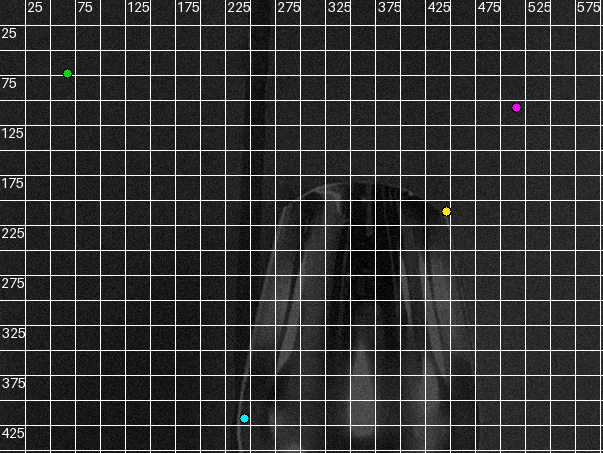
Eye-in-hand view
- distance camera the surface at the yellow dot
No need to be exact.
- About 34 cm.
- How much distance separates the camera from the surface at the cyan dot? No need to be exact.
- Roughly 32 cm.
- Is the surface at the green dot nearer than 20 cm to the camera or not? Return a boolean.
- False
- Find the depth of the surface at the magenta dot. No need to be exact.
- That's 33 cm.
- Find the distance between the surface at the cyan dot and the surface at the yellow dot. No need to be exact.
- ~13 cm
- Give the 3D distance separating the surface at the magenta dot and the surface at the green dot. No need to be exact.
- I'd say 20 cm.
